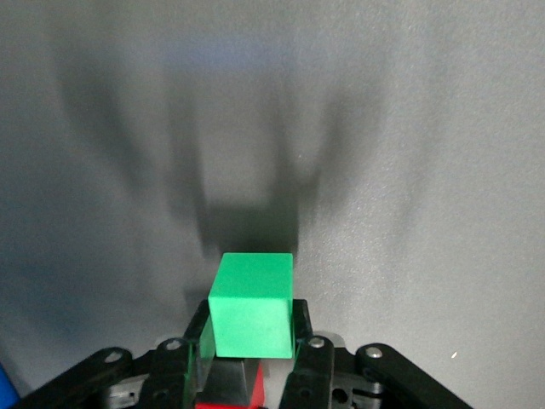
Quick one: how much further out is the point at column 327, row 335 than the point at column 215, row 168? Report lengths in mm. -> 29 millimetres.
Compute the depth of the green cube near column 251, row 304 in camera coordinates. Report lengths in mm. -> 138 millimetres.
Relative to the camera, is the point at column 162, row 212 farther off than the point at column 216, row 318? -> Yes.
